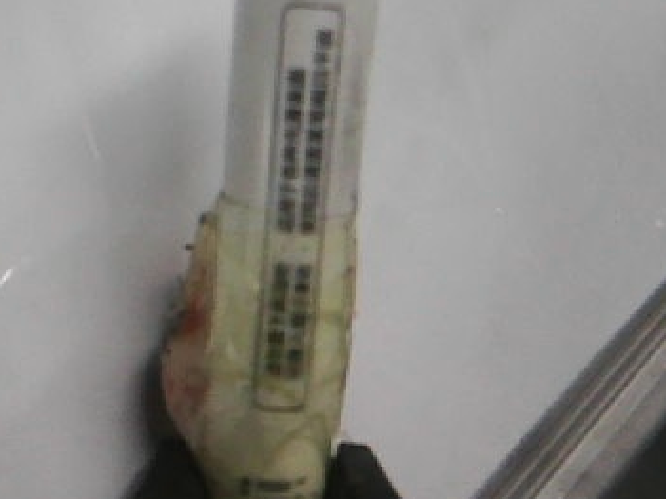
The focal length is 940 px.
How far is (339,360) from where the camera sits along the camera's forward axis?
0.351 ft

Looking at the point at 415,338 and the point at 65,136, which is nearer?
the point at 65,136

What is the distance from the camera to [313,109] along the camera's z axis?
9.7 centimetres

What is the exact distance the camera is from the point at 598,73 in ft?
0.724

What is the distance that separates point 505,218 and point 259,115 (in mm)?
105

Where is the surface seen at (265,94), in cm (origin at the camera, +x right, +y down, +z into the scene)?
(-0.7, -1.6, 9.6)

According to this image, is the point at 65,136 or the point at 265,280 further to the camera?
the point at 65,136

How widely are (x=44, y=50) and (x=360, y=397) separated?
3.05 inches

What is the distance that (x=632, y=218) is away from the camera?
0.714 feet

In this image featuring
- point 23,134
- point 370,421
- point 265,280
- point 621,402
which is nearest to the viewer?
point 265,280

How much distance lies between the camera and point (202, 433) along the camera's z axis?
108mm

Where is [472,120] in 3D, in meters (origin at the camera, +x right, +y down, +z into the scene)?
(0.028, -0.026, 0.192)

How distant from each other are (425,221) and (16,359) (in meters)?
0.083

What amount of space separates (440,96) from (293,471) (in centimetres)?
10.0

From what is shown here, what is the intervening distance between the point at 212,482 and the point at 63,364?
0.113ft

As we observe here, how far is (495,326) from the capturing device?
0.185 metres

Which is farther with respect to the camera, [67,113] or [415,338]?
[415,338]

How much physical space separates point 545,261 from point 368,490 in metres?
0.108

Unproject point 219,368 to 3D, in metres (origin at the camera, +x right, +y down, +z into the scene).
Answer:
(-0.013, 0.013, 0.105)

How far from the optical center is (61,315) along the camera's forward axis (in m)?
0.129

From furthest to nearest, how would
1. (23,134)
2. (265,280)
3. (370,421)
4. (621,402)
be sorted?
(621,402), (370,421), (23,134), (265,280)

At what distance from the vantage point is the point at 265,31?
94 millimetres

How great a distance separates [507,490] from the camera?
0.175 metres
